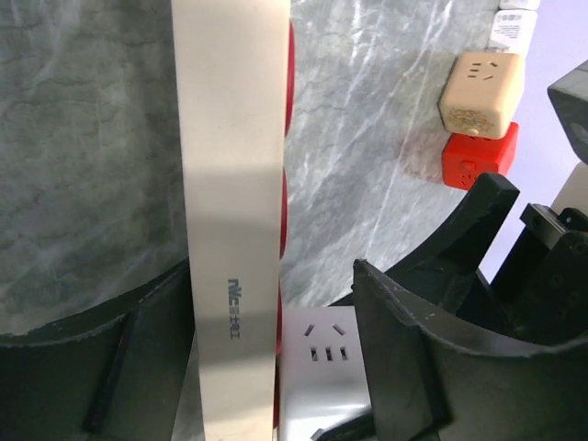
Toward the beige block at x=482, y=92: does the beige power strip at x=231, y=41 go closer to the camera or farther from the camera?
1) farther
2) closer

1

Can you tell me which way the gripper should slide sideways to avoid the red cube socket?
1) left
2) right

1

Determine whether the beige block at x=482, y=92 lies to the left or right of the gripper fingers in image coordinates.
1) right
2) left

1

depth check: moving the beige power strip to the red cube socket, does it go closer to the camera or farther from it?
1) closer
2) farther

2

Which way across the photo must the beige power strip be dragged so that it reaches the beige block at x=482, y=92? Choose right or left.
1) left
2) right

2

